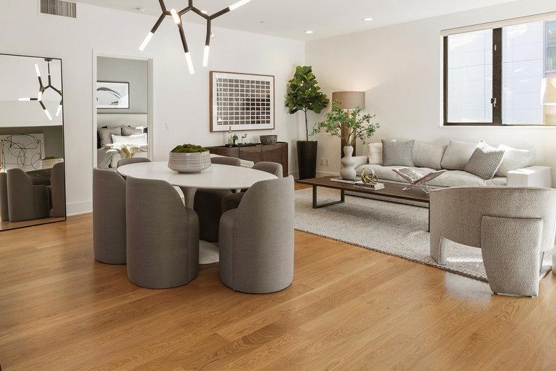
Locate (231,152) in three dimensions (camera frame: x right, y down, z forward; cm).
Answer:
(-71, -49, 643)

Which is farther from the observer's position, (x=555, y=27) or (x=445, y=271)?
(x=555, y=27)

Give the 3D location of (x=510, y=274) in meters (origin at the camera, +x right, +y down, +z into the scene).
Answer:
(1.42, 0.54, 2.95)

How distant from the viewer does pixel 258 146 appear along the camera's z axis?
6867 mm

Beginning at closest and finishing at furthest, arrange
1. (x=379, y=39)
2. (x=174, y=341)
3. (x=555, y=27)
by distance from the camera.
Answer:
(x=174, y=341), (x=555, y=27), (x=379, y=39)

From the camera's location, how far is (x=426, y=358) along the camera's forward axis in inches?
87.3

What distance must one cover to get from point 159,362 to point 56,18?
168 inches

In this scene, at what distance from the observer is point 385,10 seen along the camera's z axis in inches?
233

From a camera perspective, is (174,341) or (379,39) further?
(379,39)

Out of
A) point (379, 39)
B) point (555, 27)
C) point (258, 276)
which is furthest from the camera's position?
point (379, 39)

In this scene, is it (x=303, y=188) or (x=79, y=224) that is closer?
(x=79, y=224)

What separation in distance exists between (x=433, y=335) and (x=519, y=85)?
4.65 m

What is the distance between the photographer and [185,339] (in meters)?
2.26

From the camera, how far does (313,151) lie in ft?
25.0

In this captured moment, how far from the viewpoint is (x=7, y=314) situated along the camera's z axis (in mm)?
2407

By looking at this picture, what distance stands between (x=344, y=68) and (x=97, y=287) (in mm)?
5831

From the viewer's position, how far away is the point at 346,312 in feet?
8.81

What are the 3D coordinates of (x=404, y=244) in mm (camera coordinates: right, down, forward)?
(1097, 515, 4105)

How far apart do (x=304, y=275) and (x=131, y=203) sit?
1.35m

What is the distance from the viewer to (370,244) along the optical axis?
4.07 meters

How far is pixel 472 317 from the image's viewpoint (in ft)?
8.82

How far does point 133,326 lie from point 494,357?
1.81 meters

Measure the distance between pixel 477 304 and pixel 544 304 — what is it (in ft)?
1.28
